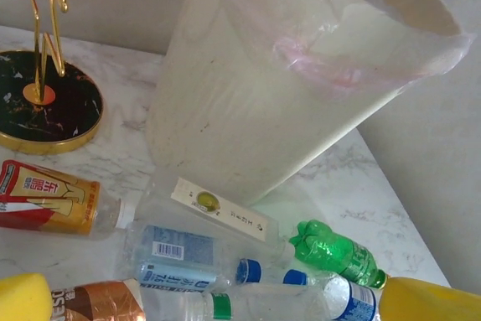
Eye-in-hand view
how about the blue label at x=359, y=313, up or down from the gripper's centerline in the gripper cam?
down
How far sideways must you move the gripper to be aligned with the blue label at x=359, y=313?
178 mm to the right
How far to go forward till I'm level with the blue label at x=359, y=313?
211 mm
